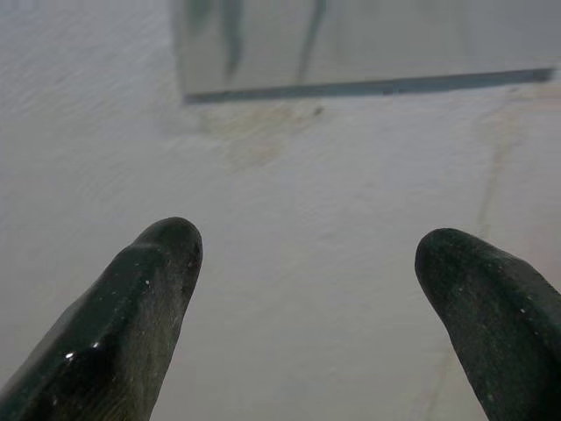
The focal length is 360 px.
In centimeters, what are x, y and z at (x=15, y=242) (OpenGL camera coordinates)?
(-19.1, -2.4, -25.5)

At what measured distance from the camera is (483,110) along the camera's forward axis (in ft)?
0.983

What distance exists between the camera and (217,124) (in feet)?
0.817

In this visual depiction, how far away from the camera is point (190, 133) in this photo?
0.247m

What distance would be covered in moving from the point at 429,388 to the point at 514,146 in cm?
36.4

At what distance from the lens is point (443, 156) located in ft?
1.027

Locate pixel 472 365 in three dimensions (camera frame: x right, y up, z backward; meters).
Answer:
(0.041, -0.034, -0.078)

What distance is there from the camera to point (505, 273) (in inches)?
2.90

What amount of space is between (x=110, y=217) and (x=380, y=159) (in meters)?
0.216

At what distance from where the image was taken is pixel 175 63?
22.3cm

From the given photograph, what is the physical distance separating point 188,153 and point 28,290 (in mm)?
167

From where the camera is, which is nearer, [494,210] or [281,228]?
[281,228]

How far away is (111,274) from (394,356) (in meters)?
0.452

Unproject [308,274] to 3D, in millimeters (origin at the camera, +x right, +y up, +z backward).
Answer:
(24, -63, -342)

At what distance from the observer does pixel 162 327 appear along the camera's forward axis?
7.7 centimetres

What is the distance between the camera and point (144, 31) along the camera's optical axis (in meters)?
0.211

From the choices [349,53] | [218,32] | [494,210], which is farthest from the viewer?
[494,210]

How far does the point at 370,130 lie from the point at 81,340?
0.260 metres

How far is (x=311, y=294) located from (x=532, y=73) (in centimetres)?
27.1

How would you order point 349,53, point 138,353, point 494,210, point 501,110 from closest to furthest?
point 138,353 < point 349,53 < point 501,110 < point 494,210

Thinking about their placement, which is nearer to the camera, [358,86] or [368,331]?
[358,86]

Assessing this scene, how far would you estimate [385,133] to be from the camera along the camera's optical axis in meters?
0.286
